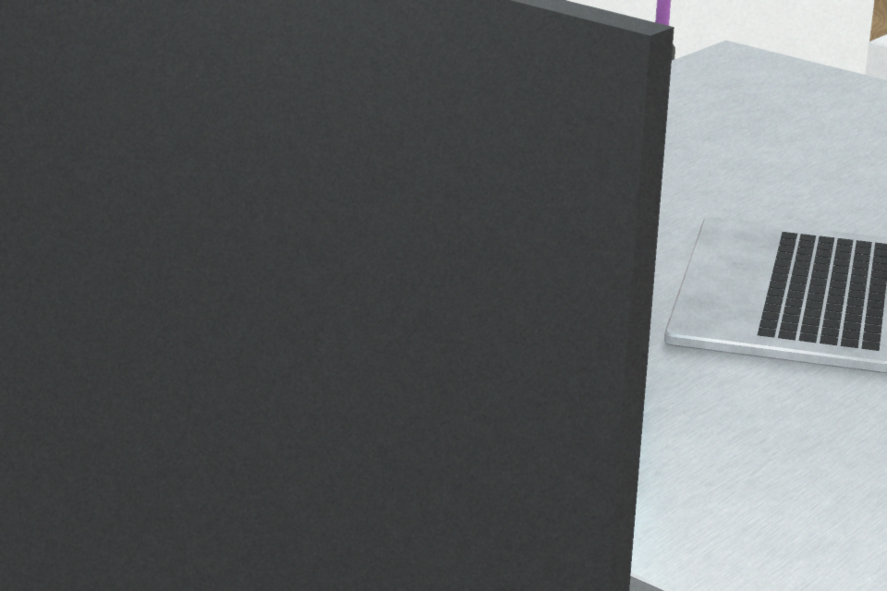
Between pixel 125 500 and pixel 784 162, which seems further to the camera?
pixel 784 162

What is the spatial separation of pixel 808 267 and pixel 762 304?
0.11m

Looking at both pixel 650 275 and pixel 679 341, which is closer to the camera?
pixel 650 275

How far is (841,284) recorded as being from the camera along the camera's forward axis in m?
1.98

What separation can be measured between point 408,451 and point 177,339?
187 millimetres

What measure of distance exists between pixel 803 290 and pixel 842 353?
5.44 inches

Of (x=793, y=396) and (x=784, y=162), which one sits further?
(x=784, y=162)

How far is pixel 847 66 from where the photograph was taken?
214.95 inches

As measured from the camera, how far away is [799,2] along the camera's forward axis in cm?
602.4

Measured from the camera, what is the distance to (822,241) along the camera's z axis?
82.03 inches

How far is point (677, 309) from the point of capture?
1919mm

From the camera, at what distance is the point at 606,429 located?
3.395 ft

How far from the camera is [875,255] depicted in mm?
2054

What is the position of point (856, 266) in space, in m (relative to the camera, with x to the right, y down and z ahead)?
(0.412, -0.029, 2.026)

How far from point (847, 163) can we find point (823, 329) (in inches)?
19.63

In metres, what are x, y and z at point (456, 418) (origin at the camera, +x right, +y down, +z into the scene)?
(0.007, 0.067, 1.103)

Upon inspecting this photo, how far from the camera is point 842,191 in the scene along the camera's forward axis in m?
2.25
